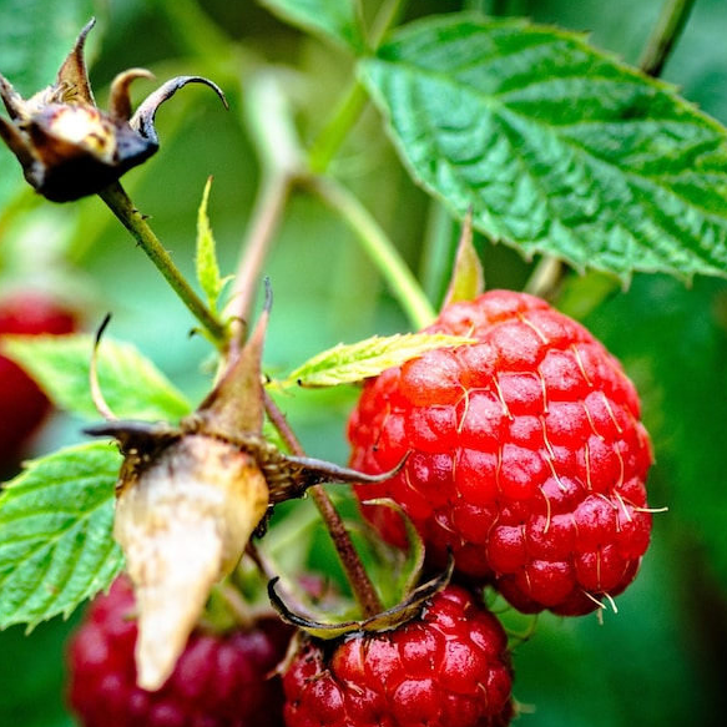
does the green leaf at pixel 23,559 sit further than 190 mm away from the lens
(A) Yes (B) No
(B) No
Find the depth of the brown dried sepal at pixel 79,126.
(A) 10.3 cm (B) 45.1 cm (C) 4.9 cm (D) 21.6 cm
(A) 10.3 cm
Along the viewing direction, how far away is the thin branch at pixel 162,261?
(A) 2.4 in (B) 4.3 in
(B) 4.3 in
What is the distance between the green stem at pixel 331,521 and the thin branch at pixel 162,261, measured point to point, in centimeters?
2.0 cm
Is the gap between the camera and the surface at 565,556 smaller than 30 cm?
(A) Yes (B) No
(A) Yes
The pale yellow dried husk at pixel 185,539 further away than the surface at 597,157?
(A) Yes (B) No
(B) No
